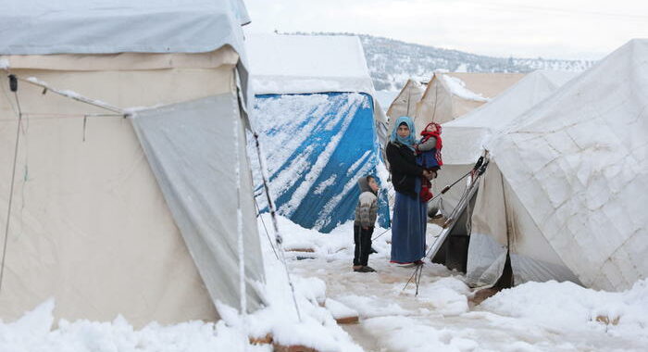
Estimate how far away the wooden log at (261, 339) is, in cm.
528.5
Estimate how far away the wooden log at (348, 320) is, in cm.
665.2
